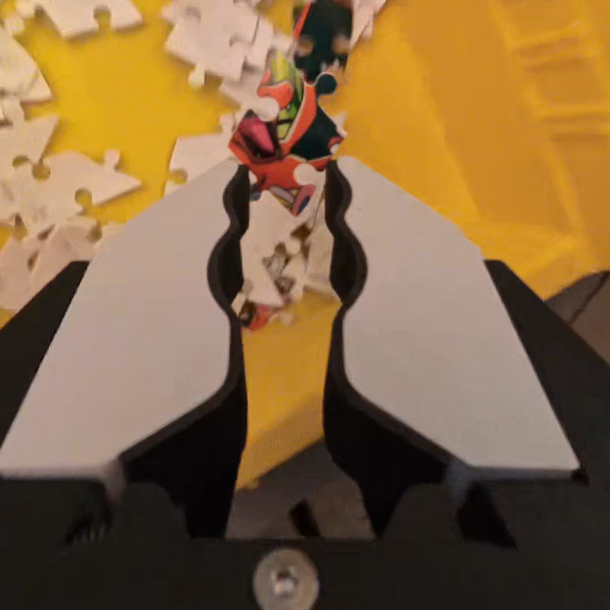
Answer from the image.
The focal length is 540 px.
For this photo, is the surface at (7, 144) or the surface at (308, 228) closer to the camera?
=> surface at (7, 144)
In terms of depth, which comes first from the camera: the surface at (451, 312) or the surface at (29, 100)?
=> surface at (451, 312)
What's the camera depth reading for the surface at (590, 244)? Give it in centimetres. Leave out the unit.
=> 18.3
